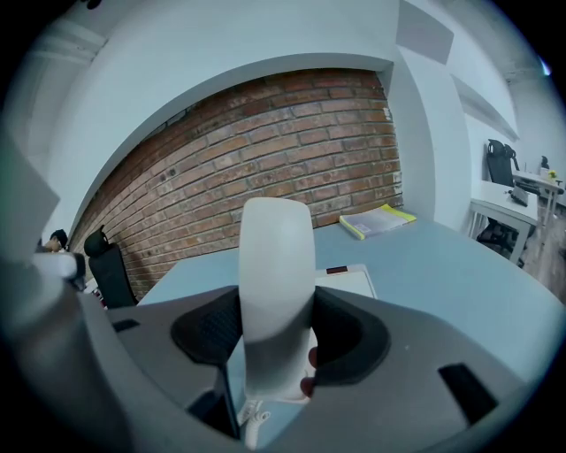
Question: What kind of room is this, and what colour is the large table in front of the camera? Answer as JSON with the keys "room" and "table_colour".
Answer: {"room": "office or workspace", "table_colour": "pale blue"}

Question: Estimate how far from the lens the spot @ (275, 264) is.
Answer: 77 mm.

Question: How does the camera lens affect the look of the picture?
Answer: The wide fisheye lens bends straight lines into curves and leaves the corners dark.

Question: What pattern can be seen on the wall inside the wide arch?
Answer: The wall has rows of reddish-brown bricks with lighter mortar lines between them.

